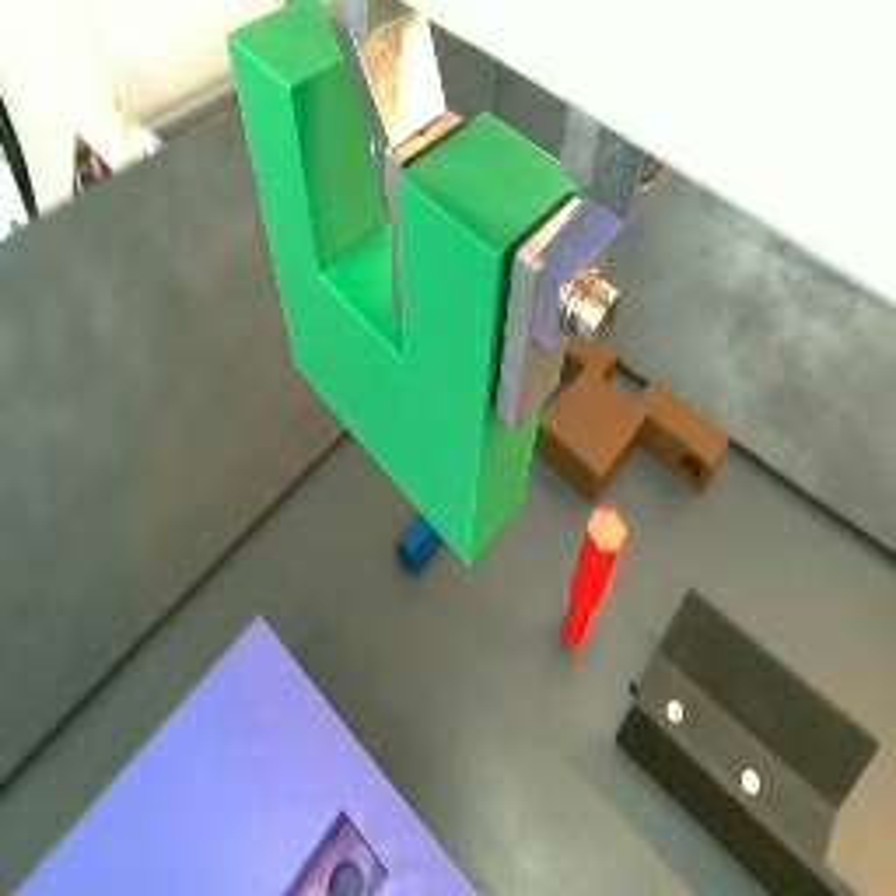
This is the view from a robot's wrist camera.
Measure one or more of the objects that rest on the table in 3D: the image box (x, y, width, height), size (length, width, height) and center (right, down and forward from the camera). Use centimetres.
1. red peg: [564, 508, 62, 140]; [2.3, 2.1, 10.0]; [8.8, 6.8, 35.1] cm

